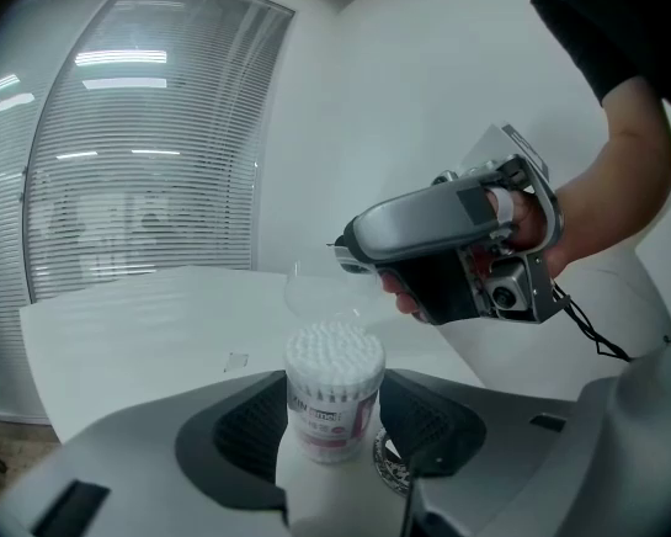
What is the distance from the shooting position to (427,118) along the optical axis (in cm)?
49.7

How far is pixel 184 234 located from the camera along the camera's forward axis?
68.0 cm

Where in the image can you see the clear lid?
(326, 291)

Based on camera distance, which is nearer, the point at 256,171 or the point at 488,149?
the point at 488,149

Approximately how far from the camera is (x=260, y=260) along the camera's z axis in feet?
3.021

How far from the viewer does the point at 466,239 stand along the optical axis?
0.254 feet

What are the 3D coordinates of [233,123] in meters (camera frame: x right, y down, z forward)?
(-0.485, -0.693, 0.703)

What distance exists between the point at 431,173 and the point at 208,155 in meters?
0.906

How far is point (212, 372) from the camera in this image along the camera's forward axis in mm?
158

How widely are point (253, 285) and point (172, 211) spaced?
0.566 meters

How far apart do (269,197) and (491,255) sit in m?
0.940

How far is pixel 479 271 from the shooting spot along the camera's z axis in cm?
12.2

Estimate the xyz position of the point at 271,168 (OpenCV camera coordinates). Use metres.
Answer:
(-0.319, -0.504, 0.849)

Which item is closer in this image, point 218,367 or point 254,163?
point 218,367

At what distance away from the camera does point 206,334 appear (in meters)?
0.225

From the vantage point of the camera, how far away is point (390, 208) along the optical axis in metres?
0.081

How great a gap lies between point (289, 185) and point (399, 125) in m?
0.531

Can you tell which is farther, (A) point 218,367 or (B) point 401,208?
(A) point 218,367
